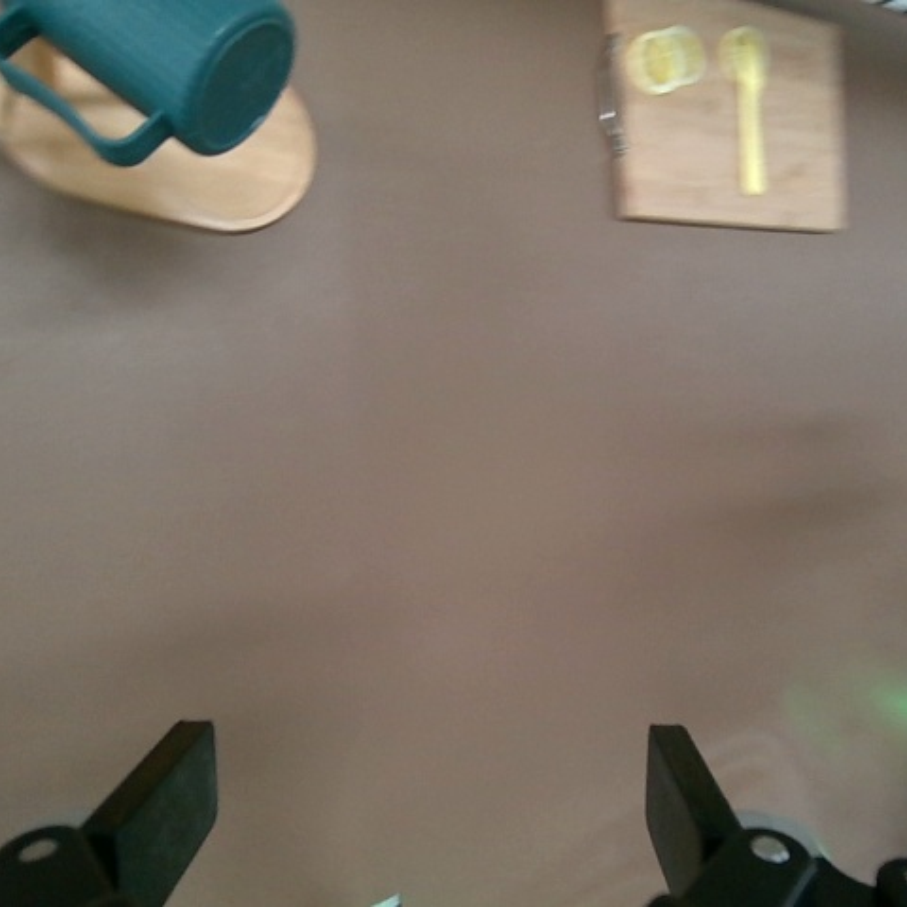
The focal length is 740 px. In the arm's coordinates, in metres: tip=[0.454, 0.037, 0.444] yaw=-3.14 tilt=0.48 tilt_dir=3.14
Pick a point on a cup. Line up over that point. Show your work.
Cup: at (201, 67)
Going straight down, the gripper lands at: (198, 500)
Offset right in the image ≈ -0.018 m
Offset up in the image ≈ 0.214 m
Image right, in the arm's axes = (cos(yaw), sin(yaw)) = (cos(-3.14), sin(-3.14)) = (-1.000, -0.002)
Image up, in the arm's axes = (-sin(yaw), cos(yaw)) = (0.002, -1.000)
Move = offset right × image right + offset up × image up = -0.018 × (-1.000, -0.002) + 0.214 × (0.002, -1.000) = (0.018, -0.214) m
New position = tip + move = (0.454, 0.037) + (0.018, -0.214) = (0.472, -0.177) m
Distance to move = √(0.018² + (-0.214)²) = 0.215 m
Already lined up (within 0.02 m)? 0.215 ≥ 0.02, so no
